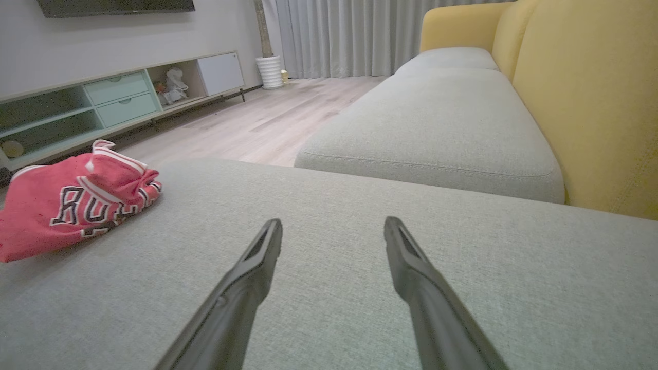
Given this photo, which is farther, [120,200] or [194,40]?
[194,40]

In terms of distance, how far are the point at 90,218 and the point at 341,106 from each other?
7.202 ft

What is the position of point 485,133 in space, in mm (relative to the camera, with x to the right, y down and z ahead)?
(325, -150, 522)

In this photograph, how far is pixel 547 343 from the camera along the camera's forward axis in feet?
0.52

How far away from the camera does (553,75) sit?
0.64 metres

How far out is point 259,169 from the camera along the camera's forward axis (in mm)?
465

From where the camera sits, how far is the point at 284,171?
448 millimetres

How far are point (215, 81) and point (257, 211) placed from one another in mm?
2605

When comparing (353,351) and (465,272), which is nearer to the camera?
(353,351)

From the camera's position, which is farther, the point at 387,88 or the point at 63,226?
the point at 387,88

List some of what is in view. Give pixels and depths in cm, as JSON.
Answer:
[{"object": "low cabinet", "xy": [103, 108], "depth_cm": 166.1}, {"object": "jersey", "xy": [72, 205], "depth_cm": 30.8}]

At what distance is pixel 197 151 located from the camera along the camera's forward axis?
1.65m

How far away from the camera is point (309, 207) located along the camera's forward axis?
0.32 metres

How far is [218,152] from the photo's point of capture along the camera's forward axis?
159.0 centimetres

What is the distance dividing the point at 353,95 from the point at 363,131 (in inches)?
86.86

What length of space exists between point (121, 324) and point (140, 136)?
244.7 centimetres

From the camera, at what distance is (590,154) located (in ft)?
1.36

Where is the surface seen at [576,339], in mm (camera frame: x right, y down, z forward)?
(164, 89, 159)
